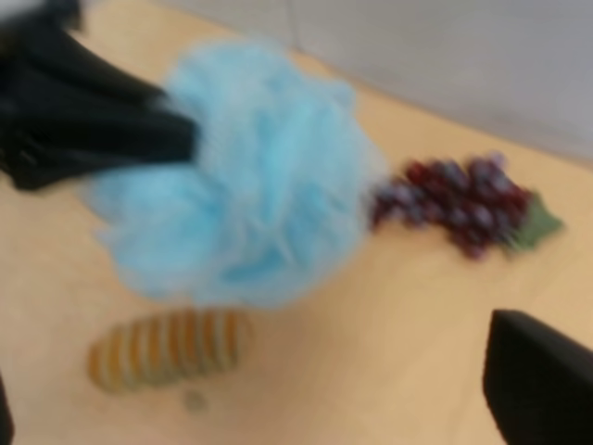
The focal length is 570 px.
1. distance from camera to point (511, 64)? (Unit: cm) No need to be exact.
around 57 centimeters
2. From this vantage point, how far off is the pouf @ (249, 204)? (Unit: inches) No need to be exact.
around 8 inches
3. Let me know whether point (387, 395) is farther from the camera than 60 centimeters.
no
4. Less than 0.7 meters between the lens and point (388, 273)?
yes
